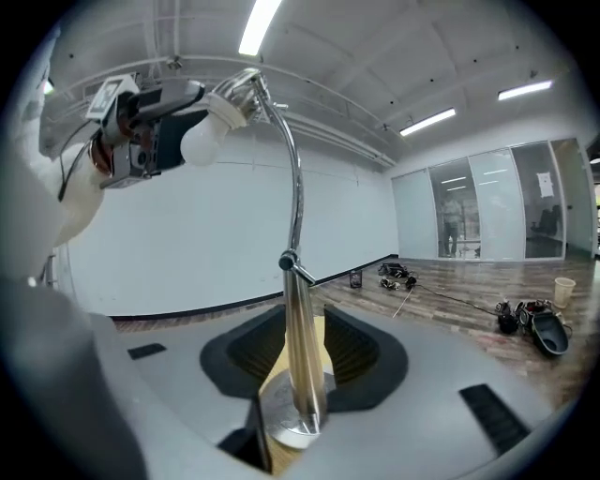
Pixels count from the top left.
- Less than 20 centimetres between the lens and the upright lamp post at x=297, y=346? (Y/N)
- Y
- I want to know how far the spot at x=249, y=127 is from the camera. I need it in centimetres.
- The range from the camera to the spot at x=249, y=127 is 212.6 centimetres.
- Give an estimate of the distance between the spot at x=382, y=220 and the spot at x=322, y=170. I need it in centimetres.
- Measured point to point, the spot at x=382, y=220 and the spot at x=322, y=170 are 228.0 centimetres apart.
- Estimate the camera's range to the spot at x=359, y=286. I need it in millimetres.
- The range from the camera to the spot at x=359, y=286 is 2240 millimetres.
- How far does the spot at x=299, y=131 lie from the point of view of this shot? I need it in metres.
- The depth of the spot at x=299, y=131 is 2.217 metres.
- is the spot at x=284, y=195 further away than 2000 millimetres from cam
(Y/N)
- Y
